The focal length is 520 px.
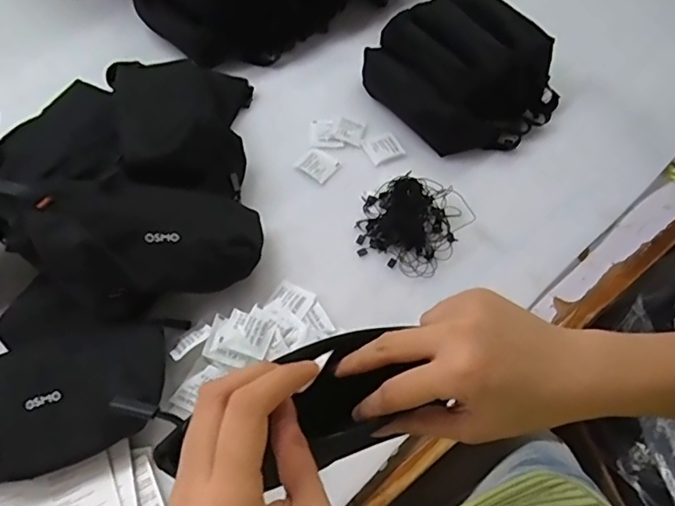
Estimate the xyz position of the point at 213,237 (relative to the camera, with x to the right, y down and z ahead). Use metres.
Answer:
(-0.109, -0.013, 0.467)

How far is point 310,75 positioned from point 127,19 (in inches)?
10.09

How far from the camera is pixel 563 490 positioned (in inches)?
17.79

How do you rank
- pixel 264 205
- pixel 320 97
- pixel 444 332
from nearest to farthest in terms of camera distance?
pixel 444 332
pixel 264 205
pixel 320 97

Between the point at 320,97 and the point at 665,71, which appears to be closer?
the point at 320,97

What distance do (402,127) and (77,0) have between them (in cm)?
49.0

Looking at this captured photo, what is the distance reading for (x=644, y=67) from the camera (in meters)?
0.90

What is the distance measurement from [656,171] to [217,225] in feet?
1.67

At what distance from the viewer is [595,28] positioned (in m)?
0.91

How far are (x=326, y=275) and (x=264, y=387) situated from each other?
12.13 inches

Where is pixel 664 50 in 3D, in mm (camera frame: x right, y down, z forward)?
(556, -345, 854)

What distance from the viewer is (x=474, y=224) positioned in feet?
1.79

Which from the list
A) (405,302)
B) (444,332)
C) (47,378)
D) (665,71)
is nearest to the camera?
(444,332)

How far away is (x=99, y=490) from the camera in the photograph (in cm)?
41.3

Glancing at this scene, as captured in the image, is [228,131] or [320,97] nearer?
[228,131]

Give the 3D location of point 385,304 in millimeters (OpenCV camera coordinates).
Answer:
(48, 51, 509)

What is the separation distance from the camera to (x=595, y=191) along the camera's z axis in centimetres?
57.7

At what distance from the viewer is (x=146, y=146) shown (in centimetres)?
49.0

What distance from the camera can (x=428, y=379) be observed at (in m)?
0.26

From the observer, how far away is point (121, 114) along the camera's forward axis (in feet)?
1.73

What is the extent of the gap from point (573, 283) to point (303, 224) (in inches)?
11.46

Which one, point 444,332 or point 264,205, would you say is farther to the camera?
point 264,205

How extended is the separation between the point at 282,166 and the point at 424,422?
0.38m
